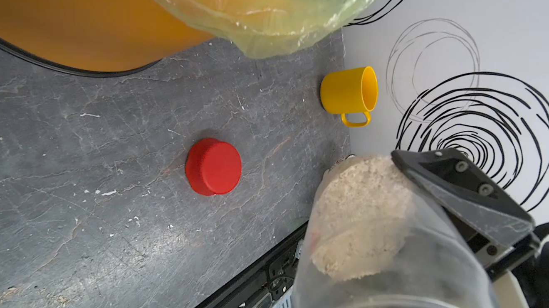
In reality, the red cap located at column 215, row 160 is 7.1 cm wide.
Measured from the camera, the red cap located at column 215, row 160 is 35.2 cm away.
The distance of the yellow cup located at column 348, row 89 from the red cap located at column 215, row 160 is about 30.1 cm.
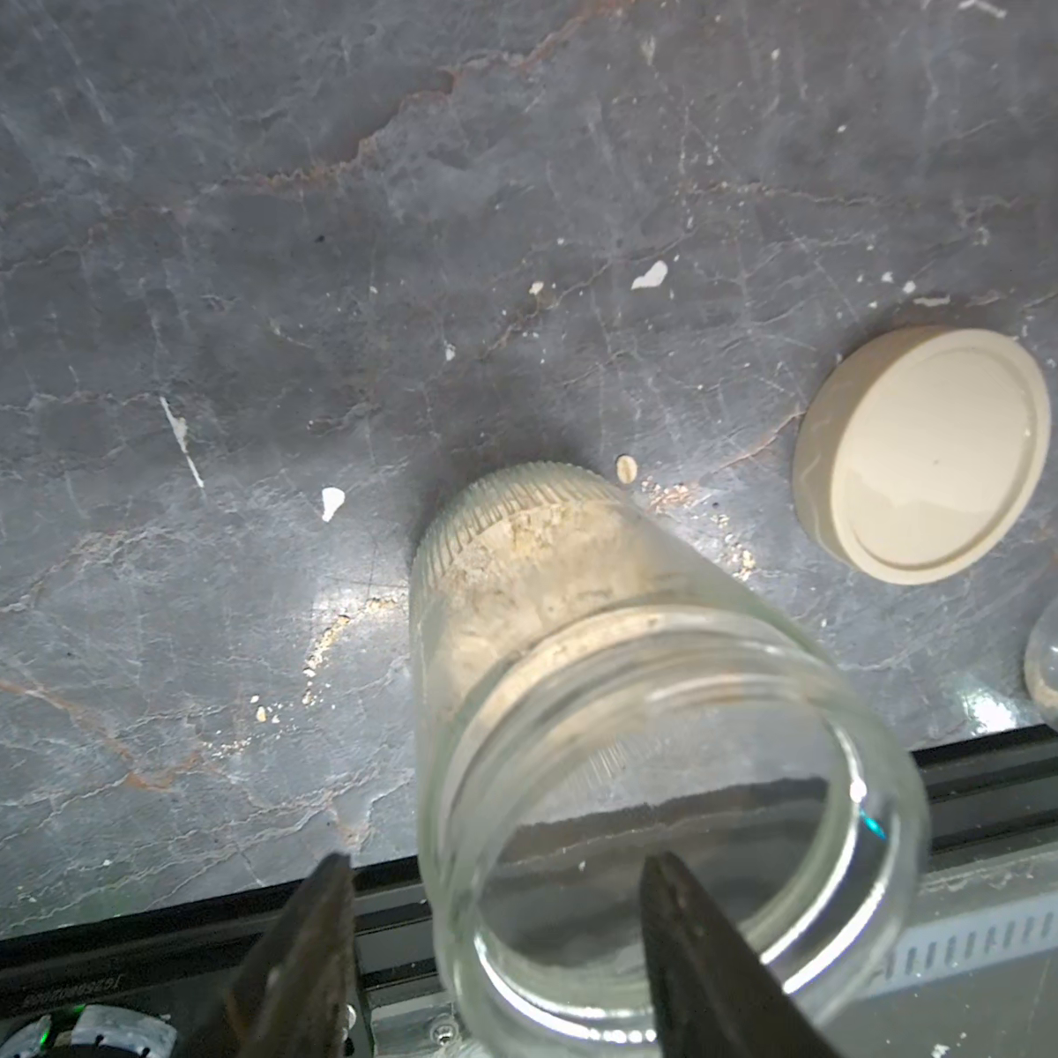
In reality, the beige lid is 8.2 cm wide.
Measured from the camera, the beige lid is 19.0 cm away.
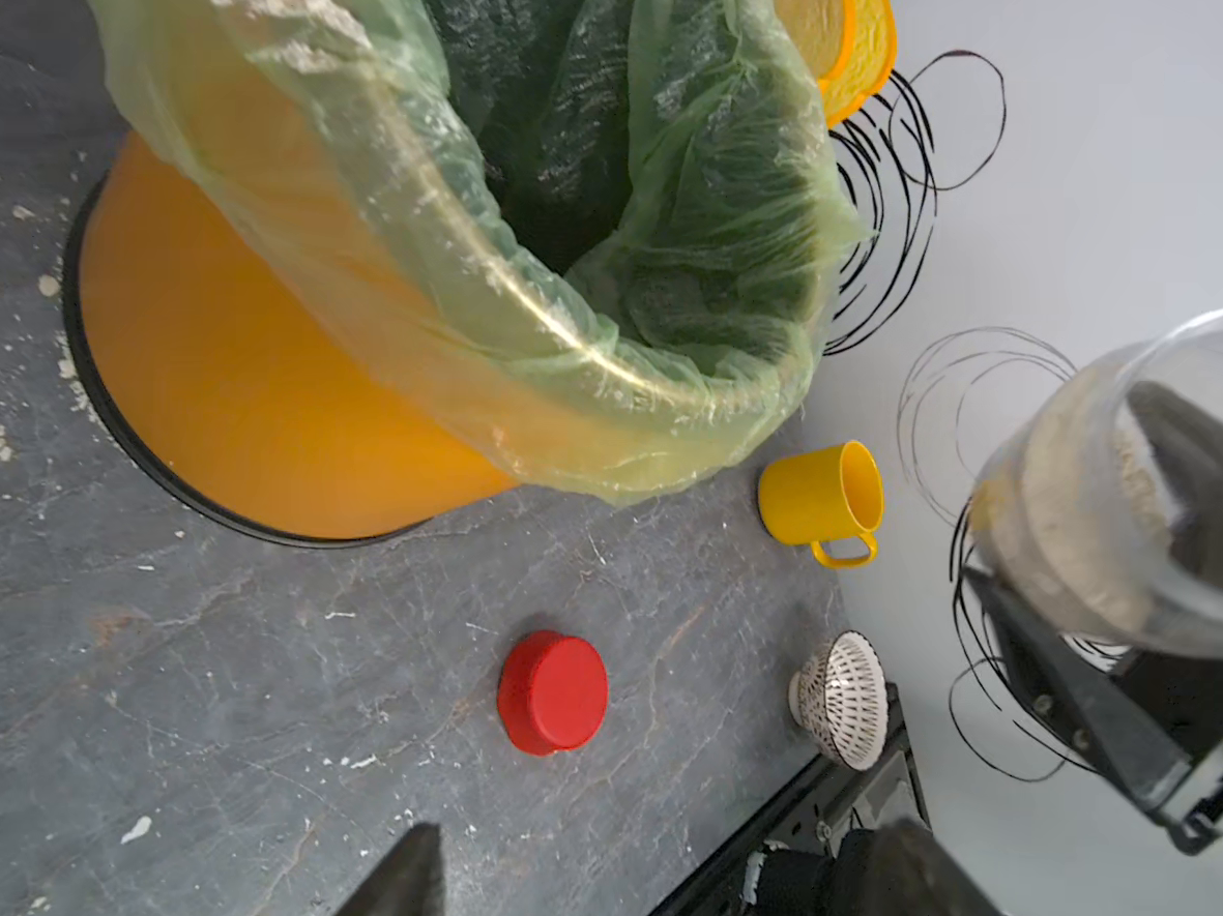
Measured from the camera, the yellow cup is 62.9 cm away.
